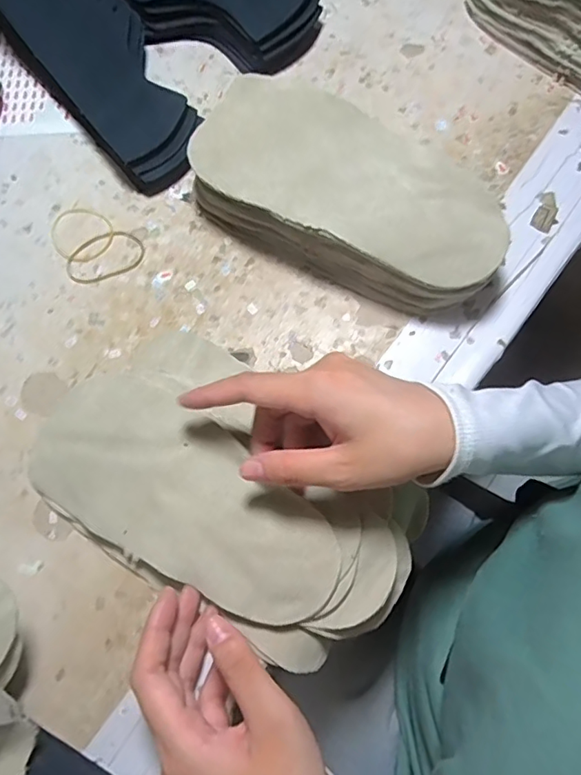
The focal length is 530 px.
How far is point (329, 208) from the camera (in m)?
0.327
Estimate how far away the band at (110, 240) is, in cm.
37.8
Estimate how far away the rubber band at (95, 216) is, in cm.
38.6
